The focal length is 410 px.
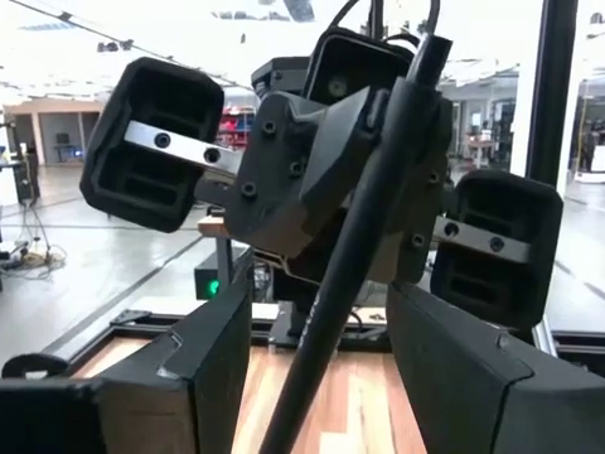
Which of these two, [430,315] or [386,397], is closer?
[430,315]

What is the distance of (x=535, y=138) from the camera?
1.938 ft

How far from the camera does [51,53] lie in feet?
15.386

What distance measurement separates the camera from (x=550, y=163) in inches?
23.13

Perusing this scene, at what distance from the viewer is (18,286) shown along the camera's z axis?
3.369m

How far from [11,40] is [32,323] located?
12.184 ft

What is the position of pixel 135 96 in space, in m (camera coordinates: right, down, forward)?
(-0.063, -0.050, 0.153)

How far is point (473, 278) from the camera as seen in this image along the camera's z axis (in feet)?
0.574

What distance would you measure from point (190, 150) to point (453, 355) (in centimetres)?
11.9

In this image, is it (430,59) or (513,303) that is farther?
(513,303)

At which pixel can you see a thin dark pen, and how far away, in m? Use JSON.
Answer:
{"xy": [357, 216], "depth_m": 0.100}

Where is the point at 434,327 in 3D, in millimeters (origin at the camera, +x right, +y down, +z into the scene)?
(25, 19, 79)

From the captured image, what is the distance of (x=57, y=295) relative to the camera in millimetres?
3184

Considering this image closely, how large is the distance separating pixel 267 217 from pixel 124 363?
0.290ft

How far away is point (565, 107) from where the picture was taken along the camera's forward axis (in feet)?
1.880

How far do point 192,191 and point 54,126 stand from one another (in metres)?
5.869

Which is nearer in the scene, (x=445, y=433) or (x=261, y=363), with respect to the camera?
(x=445, y=433)

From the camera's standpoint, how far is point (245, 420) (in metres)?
0.542
